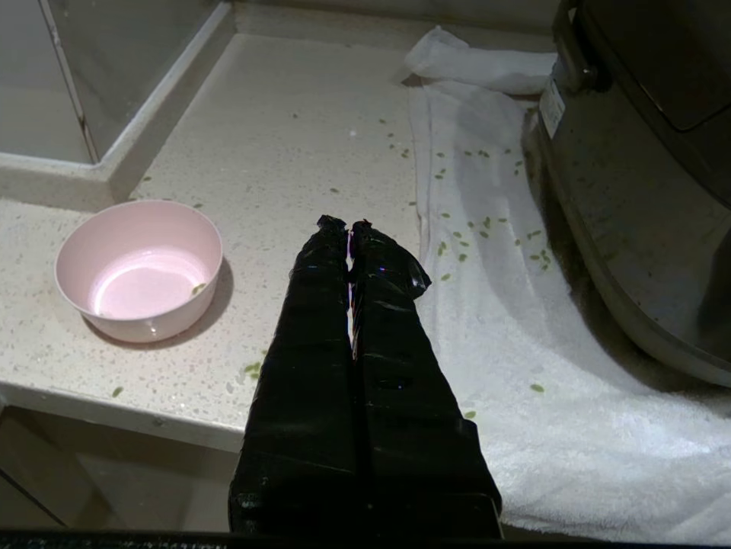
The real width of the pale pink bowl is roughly 12 cm.
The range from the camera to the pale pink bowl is 42 cm.
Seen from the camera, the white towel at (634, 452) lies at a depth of 33 cm.
